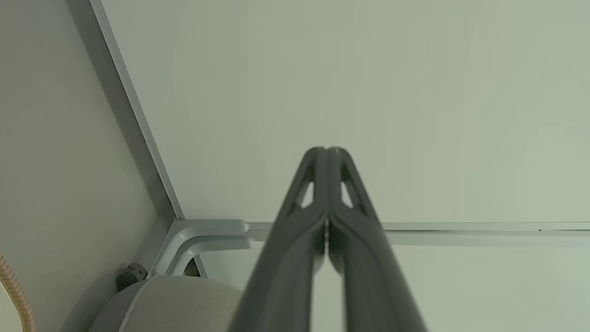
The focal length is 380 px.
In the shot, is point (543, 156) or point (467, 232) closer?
point (543, 156)

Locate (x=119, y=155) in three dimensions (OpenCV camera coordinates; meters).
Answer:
(-0.373, -0.023, 0.821)

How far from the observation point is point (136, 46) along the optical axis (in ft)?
2.204

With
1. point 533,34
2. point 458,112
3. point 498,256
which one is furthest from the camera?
point 498,256

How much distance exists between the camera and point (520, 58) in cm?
59.9

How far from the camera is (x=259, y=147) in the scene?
78.1cm

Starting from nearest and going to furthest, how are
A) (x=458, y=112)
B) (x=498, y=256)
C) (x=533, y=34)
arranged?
(x=533, y=34)
(x=458, y=112)
(x=498, y=256)

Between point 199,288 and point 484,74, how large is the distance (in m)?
0.664

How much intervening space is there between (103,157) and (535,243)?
3.079ft

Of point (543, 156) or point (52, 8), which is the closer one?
point (52, 8)

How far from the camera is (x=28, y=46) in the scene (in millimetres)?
587

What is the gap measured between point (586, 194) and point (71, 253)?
1.000 meters

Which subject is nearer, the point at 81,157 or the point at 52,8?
the point at 52,8

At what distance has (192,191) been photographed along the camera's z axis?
0.877 meters

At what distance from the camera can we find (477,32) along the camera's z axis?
58.5cm

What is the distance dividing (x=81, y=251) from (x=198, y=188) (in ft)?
0.832

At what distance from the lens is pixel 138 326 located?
2.264 ft

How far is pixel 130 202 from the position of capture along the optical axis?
2.838 ft

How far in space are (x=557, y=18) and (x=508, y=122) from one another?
0.655 ft

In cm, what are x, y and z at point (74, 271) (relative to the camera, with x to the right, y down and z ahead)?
(-39.3, 18.9, 70.3)

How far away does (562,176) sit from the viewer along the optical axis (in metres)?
0.724

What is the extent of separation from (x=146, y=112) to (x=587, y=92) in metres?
0.809

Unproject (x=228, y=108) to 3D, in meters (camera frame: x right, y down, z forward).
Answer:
(-0.127, -0.111, 0.732)
